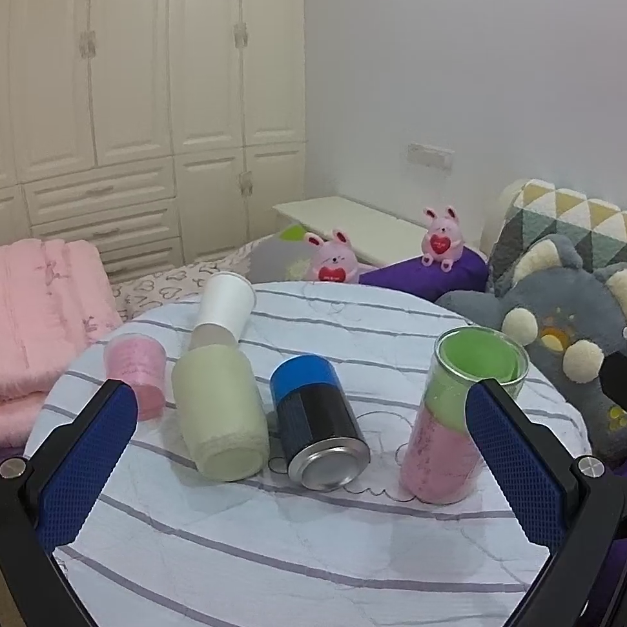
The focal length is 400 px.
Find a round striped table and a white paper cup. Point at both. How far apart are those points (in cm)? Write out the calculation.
Round striped table: at (282, 573), depth ≈ 21.3 cm
White paper cup: at (225, 305), depth ≈ 45.4 cm
Gap in the image plane ≈ 18.1 cm
Depth gap = 45.4 - 21.3 = 24.1 cm
Total distance = sqrt(gap in the image plane^2 + depth gap^2) = sqrt(18.1^2 + 24.1^2) = 30.1 cm
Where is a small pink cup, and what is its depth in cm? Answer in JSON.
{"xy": [137, 370], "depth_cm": 34.8}
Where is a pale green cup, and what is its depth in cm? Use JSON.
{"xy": [221, 412], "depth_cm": 29.4}
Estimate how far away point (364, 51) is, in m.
1.656
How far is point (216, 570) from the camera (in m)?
0.213
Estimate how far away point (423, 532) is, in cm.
23.9
